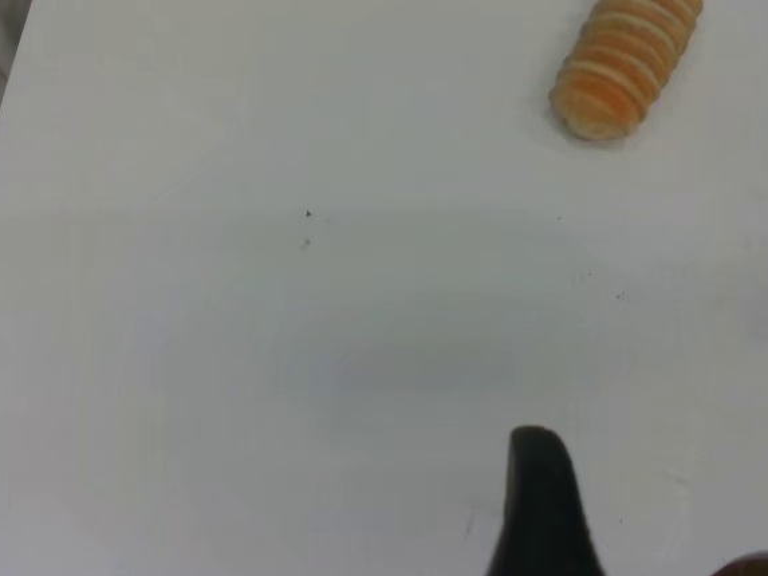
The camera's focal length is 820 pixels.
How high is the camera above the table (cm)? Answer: The lens's height over the table is 42.9 centimeters.
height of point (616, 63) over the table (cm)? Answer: Measured up from the table, point (616, 63) is at 3.8 centimeters.
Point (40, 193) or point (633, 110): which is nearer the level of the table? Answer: Of point (40, 193) and point (633, 110), point (40, 193) is lower.
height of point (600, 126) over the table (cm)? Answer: Measured up from the table, point (600, 126) is at 2.0 centimeters.
